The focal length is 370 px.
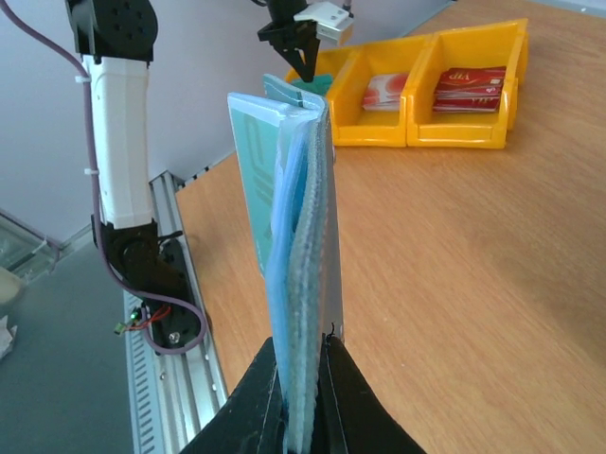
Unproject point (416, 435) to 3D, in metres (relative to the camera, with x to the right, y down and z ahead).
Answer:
(0.104, 0.189, 0.330)

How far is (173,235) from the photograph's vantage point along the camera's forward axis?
62.3 centimetres

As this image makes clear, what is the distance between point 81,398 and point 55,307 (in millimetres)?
223

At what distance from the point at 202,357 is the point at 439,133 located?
41.8 centimetres

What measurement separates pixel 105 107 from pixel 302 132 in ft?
1.240

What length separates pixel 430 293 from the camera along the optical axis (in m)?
0.399

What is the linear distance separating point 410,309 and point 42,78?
2.162ft

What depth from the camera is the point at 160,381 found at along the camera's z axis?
0.477m

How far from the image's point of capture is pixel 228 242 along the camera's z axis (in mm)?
580

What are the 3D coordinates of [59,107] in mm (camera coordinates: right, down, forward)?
(-412, -200, 630)

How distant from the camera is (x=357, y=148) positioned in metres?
0.580

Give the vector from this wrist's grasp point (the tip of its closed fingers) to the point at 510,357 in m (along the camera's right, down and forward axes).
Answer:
(0.190, 0.087, 0.238)

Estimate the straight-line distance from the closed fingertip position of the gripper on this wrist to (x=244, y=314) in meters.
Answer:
0.408

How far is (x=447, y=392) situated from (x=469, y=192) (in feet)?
0.767

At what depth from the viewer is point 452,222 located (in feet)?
1.431

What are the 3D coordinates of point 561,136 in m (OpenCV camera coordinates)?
(0.312, -0.105, 0.441)

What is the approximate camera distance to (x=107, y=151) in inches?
16.32

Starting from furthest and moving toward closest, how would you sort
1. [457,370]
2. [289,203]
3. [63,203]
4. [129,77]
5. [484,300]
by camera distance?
1. [63,203]
2. [129,77]
3. [484,300]
4. [457,370]
5. [289,203]

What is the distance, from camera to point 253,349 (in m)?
0.452

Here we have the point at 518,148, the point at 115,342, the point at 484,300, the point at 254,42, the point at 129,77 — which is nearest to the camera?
the point at 484,300

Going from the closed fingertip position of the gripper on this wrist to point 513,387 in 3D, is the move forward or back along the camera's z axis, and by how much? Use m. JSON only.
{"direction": "forward", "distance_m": 0.225}

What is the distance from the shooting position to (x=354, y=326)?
413 mm

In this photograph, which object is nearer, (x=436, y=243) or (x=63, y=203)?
(x=436, y=243)

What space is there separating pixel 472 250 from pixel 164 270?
1.298 feet

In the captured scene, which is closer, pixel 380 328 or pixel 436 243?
pixel 380 328

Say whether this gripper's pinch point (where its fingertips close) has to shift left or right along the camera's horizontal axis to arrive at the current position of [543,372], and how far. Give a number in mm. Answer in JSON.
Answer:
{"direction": "right", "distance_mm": 209}

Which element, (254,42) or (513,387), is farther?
(254,42)
